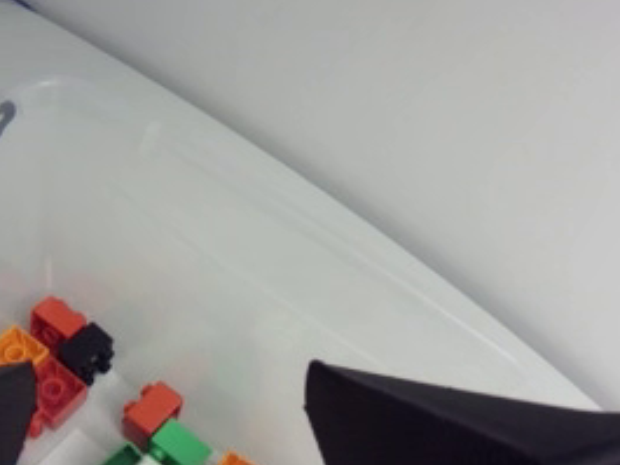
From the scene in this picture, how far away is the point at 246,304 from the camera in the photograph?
25.1 centimetres

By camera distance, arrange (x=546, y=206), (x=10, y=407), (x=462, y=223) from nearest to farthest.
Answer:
1. (x=10, y=407)
2. (x=546, y=206)
3. (x=462, y=223)

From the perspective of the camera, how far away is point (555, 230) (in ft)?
1.452

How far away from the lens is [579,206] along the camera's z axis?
1.380 ft

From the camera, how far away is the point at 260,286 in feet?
0.796

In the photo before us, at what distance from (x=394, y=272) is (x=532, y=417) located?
0.156m

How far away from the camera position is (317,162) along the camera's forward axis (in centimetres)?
54.3

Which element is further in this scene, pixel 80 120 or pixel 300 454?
pixel 300 454

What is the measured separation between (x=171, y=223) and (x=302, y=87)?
0.990ft

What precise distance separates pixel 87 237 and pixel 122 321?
56mm

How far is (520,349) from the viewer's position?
1.575 feet

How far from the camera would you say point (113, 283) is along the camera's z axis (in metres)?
0.284

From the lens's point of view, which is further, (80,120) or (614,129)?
(614,129)

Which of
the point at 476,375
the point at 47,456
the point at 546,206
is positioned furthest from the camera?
the point at 546,206

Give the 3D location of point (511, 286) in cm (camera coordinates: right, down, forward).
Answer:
(19.8, 5.0, 49.2)

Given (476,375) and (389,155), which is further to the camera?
(389,155)

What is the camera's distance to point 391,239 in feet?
1.720

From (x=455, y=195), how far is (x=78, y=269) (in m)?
0.336

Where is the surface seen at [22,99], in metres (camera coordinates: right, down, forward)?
(-0.136, -0.066, 0.223)

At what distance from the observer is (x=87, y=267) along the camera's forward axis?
0.942ft

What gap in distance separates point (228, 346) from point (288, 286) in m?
0.058

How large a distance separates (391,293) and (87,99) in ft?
0.545

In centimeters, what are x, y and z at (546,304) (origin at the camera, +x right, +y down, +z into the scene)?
(23.3, 6.7, 47.9)
